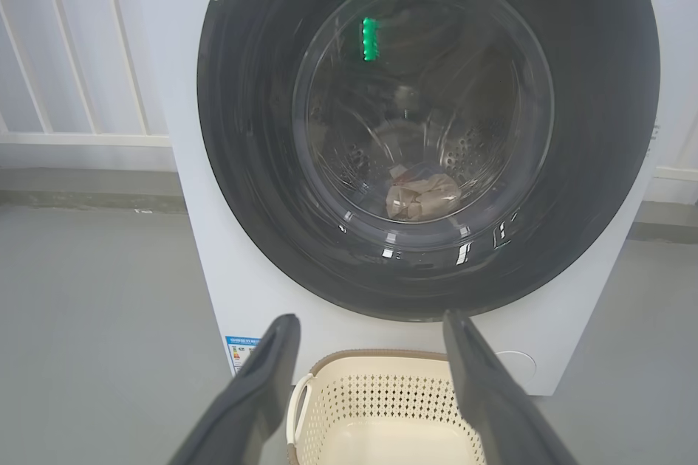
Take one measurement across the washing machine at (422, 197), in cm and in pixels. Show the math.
Real size ≈ 56.6 cm
Endpoints: (185, 197), (641, 197)
Size in pixels = 641 - 185 = 456 px
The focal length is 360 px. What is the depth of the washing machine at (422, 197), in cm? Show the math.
Distance = focal length · real size / size in pixels = 360 · 56.6 / 456 = 44.7 cm
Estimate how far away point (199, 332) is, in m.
0.755
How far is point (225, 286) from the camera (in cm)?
52.3
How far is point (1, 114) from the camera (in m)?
1.048
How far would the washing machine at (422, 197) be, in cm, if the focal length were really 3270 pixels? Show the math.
Distance = focal length · real size / size in pixels = 3270 · 56.6 / 456 = 405.9 cm
